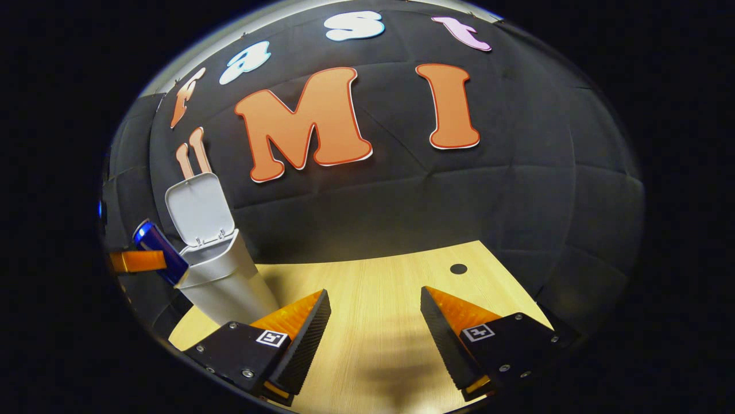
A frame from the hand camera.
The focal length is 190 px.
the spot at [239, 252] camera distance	12.2 in
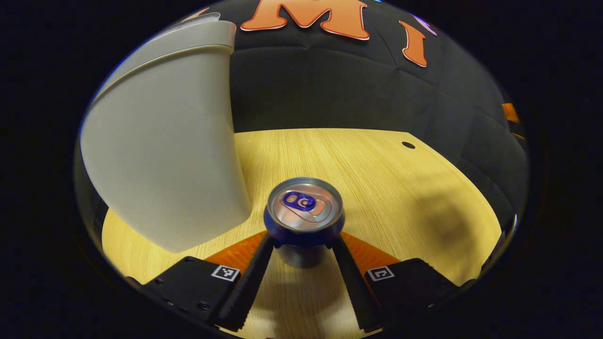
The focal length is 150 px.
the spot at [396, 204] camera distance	9.2 in
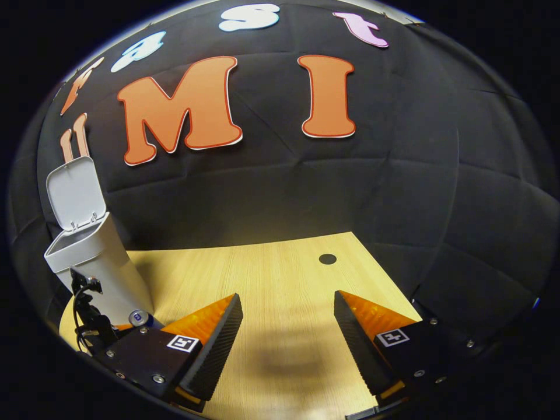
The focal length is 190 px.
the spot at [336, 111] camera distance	16.2 in
